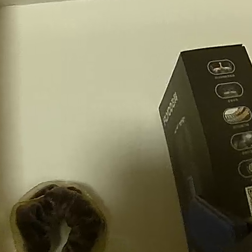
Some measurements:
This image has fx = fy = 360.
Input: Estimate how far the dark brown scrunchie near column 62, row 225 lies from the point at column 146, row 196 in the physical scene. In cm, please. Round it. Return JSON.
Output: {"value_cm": 7}
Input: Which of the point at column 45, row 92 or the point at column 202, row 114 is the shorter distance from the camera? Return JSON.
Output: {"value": "point at column 202, row 114"}
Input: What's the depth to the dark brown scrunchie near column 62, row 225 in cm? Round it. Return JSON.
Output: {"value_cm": 21}
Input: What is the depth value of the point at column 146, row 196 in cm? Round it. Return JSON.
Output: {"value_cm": 25}
